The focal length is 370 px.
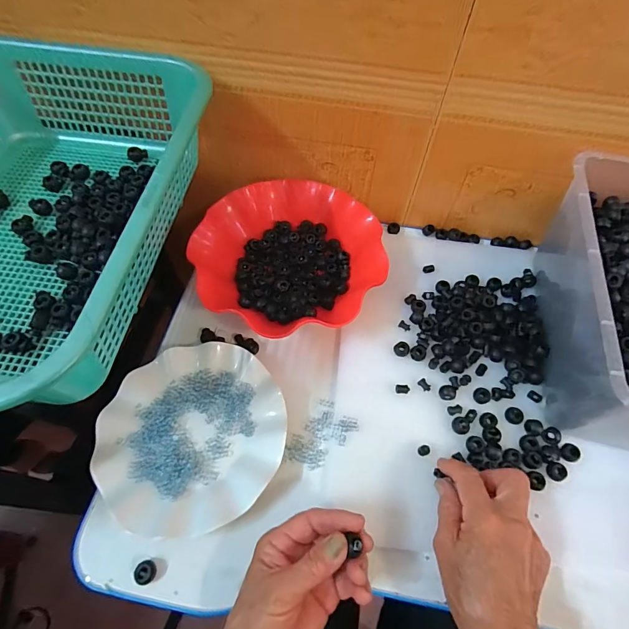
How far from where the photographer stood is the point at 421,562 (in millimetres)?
339

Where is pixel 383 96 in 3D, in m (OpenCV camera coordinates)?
(0.075, -0.236, 0.406)

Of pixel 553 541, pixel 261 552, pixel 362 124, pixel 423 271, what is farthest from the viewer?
pixel 423 271

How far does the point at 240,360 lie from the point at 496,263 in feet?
1.181

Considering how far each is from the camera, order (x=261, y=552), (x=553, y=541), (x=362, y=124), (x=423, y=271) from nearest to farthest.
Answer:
(x=261, y=552)
(x=553, y=541)
(x=362, y=124)
(x=423, y=271)

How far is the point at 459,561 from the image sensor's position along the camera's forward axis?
28.2cm

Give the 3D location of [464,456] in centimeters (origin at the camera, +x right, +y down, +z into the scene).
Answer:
(15.1, 14.2, 37.6)

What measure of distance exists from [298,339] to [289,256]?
11.7 centimetres

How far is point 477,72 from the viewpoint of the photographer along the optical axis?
36.9 centimetres

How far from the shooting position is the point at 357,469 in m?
0.376

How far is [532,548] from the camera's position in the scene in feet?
0.925

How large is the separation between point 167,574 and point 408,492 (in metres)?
0.233

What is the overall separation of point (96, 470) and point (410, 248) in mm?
448

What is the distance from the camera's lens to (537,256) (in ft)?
1.653

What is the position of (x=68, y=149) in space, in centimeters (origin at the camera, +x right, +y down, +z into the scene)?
(-29.6, -19.9, 45.2)

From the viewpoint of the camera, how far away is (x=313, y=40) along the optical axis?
0.375m

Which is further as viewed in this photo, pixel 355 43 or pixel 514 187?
pixel 514 187

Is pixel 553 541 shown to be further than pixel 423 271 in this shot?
No

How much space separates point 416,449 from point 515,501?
9.8 cm

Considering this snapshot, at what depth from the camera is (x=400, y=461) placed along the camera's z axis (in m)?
0.378

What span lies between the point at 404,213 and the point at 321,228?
124 millimetres

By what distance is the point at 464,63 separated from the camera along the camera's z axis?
36.5 cm

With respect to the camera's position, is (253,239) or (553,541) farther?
(253,239)
